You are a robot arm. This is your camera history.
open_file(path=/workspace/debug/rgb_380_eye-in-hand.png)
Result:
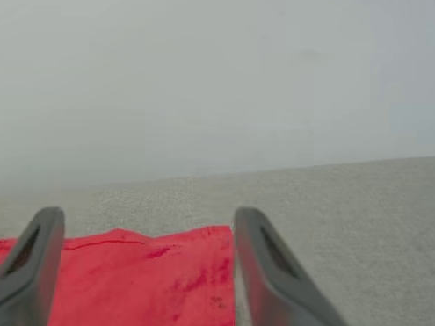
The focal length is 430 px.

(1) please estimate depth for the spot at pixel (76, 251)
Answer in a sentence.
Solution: The depth is 12.8 inches.
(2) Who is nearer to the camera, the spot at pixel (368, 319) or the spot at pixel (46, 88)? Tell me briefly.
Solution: the spot at pixel (368, 319)
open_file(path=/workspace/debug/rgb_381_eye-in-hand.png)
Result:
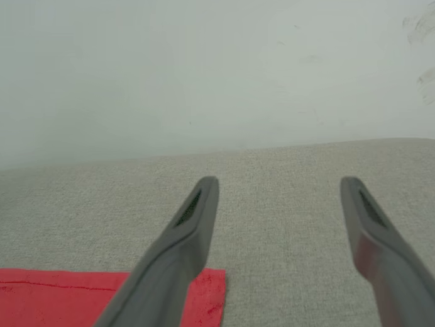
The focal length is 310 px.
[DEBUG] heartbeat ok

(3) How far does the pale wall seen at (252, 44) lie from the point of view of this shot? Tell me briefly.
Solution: Maybe 19.8 inches.
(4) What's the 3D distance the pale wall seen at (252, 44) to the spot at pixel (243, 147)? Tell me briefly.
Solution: Roughly 7.7 inches in a straight line.
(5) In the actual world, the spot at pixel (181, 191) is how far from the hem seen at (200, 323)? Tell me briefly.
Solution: Roughly 6.4 inches.
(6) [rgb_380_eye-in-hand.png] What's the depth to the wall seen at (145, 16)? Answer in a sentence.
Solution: Its depth is about 21.1 inches.
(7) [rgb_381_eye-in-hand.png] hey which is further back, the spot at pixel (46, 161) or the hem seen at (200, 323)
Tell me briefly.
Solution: The spot at pixel (46, 161), I'd say.
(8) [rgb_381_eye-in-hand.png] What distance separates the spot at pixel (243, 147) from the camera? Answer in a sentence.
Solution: It's about 24.1 inches away.
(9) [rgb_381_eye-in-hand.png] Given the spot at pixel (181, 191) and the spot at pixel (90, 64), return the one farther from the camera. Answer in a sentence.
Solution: My answer is the spot at pixel (90, 64).
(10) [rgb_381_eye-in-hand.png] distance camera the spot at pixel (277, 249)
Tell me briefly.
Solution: 10.1 inches.
